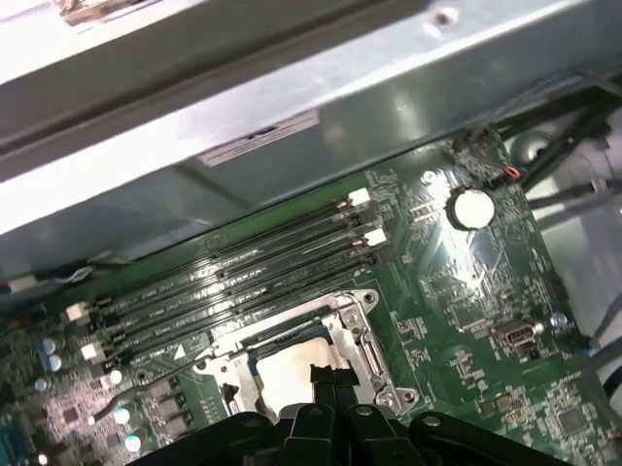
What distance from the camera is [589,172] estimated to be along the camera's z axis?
0.713 ft

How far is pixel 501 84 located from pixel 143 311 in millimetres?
194

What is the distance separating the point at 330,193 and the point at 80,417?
17.9 centimetres

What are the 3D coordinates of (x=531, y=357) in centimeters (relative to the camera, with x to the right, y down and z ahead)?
(11.2, 6.1, 19.4)

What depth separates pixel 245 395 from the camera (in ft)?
0.645

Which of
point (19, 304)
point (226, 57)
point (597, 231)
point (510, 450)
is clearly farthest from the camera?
point (597, 231)

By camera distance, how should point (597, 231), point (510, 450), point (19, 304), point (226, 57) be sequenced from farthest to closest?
point (597, 231) > point (19, 304) > point (510, 450) > point (226, 57)

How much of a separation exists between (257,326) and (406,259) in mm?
86

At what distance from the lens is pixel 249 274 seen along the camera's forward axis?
0.662ft

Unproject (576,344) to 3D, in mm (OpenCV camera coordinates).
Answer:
(134, 54, 192)

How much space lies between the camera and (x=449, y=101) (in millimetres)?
132

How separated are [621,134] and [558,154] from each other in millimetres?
35

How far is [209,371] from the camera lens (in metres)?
0.202

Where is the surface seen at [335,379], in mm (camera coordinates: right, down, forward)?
(9, 53, 143)

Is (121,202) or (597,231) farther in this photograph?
(597,231)

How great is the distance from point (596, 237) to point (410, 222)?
11.1cm

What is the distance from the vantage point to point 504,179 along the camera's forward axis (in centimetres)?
19.4

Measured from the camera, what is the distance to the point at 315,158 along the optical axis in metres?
0.142

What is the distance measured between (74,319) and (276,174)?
12.9 cm

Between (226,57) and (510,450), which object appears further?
(510,450)

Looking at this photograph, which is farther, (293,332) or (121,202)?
(293,332)

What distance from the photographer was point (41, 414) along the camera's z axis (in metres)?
0.203

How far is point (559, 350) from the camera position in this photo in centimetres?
20.2
